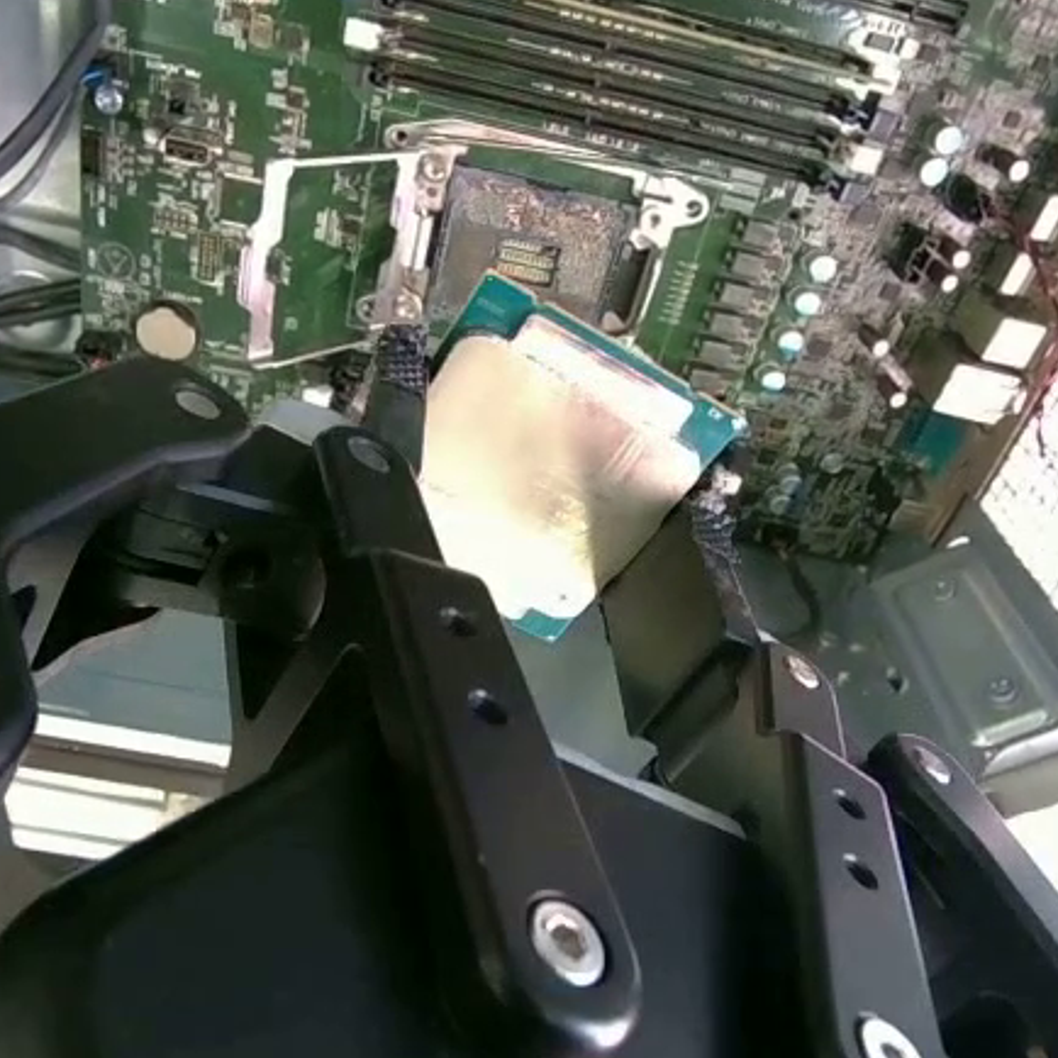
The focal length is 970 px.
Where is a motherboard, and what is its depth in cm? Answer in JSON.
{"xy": [752, 162], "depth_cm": 29.3}
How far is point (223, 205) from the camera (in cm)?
30.6
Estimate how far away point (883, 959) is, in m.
0.075
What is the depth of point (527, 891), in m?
0.064
